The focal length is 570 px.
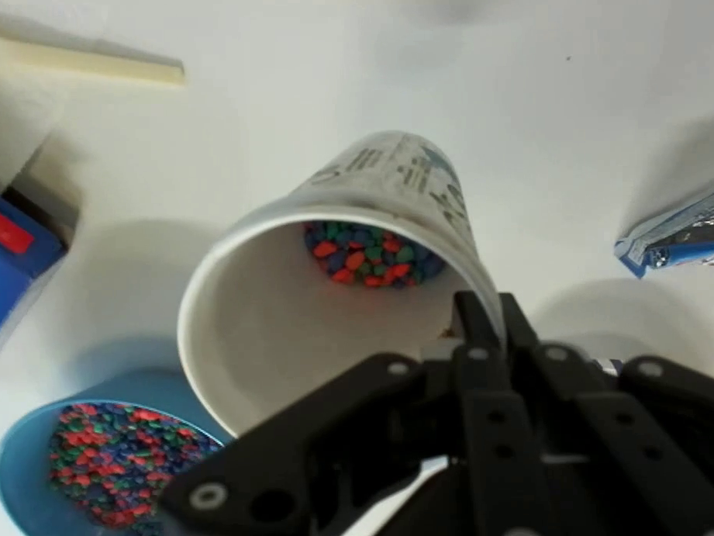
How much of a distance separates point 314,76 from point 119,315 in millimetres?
207

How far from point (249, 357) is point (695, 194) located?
0.274m

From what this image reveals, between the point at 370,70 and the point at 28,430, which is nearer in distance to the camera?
the point at 370,70

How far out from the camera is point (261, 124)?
320 millimetres

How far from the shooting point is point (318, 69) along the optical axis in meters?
0.304

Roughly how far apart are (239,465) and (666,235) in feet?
0.909

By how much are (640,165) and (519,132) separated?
7.2 cm

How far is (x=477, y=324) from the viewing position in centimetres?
14.5

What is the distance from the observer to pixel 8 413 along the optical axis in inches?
17.08

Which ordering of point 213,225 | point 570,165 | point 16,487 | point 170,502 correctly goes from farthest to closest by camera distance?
1. point 16,487
2. point 213,225
3. point 570,165
4. point 170,502

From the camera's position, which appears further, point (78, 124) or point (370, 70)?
point (78, 124)

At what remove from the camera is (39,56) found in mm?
307

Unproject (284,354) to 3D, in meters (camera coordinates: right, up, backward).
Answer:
(-0.025, -0.030, -0.196)

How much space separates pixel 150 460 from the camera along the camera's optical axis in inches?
15.88

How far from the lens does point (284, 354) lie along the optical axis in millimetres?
197

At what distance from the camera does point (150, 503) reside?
417 mm

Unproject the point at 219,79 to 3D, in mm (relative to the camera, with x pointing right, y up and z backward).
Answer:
(-74, 102, -311)
